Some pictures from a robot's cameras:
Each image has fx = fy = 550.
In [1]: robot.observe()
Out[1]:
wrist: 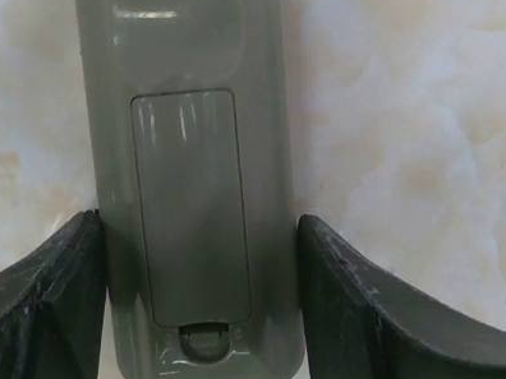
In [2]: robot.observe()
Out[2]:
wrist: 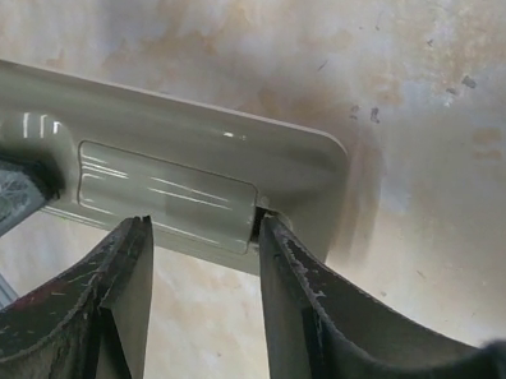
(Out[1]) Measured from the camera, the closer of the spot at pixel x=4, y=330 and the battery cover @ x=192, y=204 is the spot at pixel x=4, y=330.
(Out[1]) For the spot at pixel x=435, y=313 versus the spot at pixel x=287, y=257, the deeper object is the spot at pixel x=287, y=257.
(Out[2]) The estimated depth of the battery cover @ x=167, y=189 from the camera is 16.1 cm.
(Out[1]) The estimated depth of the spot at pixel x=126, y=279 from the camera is 13.4 cm.
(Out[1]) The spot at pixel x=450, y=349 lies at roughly 6.9 cm from the camera.
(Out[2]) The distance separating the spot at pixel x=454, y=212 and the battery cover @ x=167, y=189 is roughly 7.8 cm.
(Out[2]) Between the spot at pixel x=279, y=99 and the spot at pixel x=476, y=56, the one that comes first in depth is the spot at pixel x=476, y=56.
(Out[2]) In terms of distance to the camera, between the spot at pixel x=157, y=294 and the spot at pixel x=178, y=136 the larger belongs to the spot at pixel x=157, y=294.
